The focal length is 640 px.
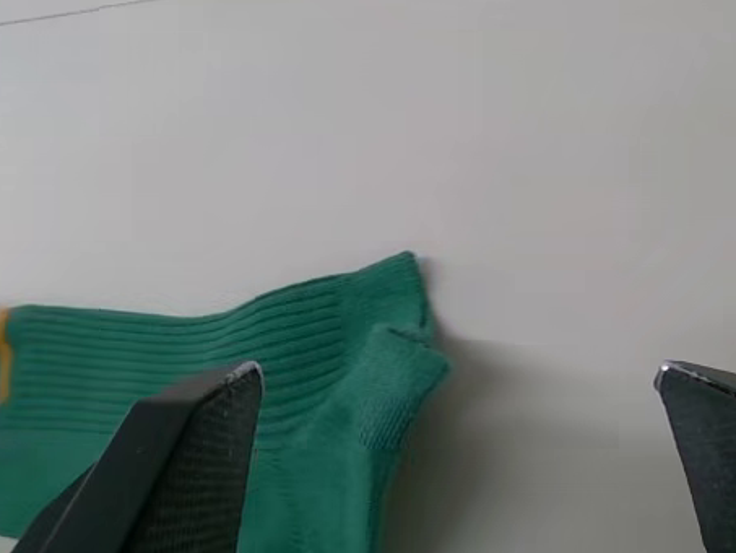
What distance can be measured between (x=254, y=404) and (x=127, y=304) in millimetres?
137

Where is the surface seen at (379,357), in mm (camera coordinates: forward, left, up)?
(138, -3, -18)

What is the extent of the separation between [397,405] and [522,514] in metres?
0.032

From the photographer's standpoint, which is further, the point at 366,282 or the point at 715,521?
the point at 366,282

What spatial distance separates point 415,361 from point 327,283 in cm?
4.0

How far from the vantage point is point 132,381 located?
7.17 inches

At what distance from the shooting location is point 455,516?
12.8cm

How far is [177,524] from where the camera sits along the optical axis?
0.066m

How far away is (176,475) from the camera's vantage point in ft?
0.219

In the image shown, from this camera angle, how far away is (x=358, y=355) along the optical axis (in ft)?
0.487

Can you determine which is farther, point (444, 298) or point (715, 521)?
point (444, 298)

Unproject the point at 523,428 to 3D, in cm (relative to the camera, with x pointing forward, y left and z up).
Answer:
(13.1, -3.3, -3.2)

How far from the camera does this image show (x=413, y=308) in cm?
15.3

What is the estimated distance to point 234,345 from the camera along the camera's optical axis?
6.47 inches

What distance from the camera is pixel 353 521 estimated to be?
0.402 feet

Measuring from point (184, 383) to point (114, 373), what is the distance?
115mm

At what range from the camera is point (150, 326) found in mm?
188

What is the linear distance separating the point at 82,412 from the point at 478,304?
116mm

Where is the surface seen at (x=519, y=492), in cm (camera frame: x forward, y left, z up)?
(12.3, -3.0, -4.3)
